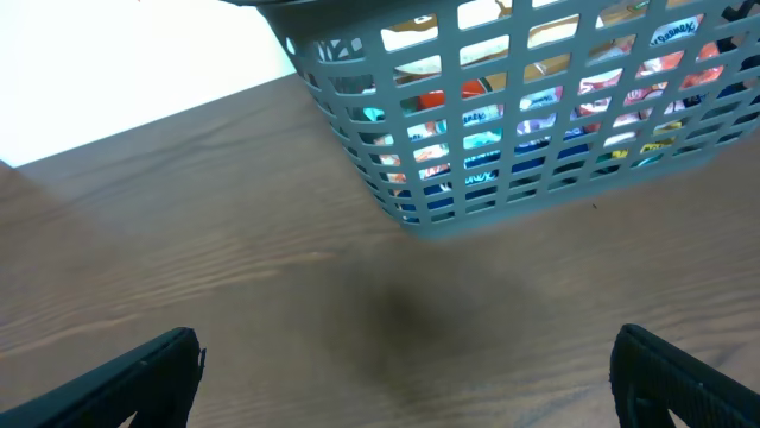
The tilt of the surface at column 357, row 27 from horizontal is 89 deg.
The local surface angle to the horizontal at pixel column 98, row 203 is 0 deg.
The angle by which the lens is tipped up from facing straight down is 37 deg.
